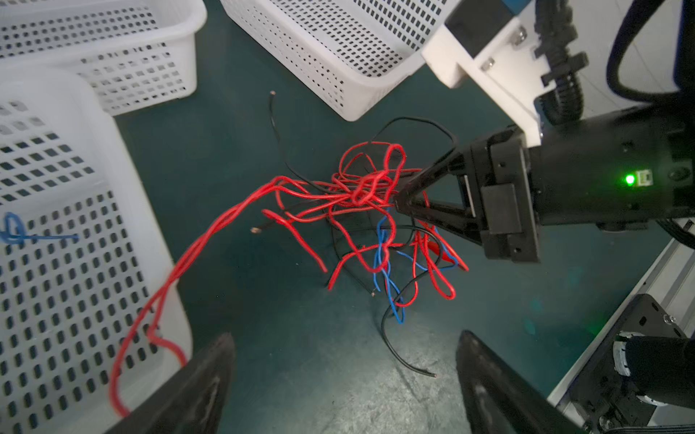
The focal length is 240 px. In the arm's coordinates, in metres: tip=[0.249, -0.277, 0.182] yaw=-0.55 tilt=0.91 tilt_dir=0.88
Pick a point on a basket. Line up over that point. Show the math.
Basket: pixel (76, 286)
Spot straight below the gripper: (309, 336)
Offset right in the image ≈ -0.219 m
Offset up in the image ≈ 0.040 m
Image right, in the arm's axes = (cos(yaw), sin(yaw)) = (cos(-0.55), sin(-0.55)) = (0.853, -0.523)
Image up, in the arm's axes = (-sin(yaw), cos(yaw)) = (0.523, 0.853)
Move = offset right * image right + offset up * image up = -0.219 * (0.853, -0.523) + 0.040 * (0.523, 0.853) = (-0.166, 0.149) m
New position = tip + move = (0.249, -0.277) + (-0.166, 0.149) = (0.083, -0.128) m
Length of the move = sqrt((-0.166)^2 + 0.149^2) = 0.223 m
Lined up already (within 0.02 m)? 0.223 >= 0.02, so no
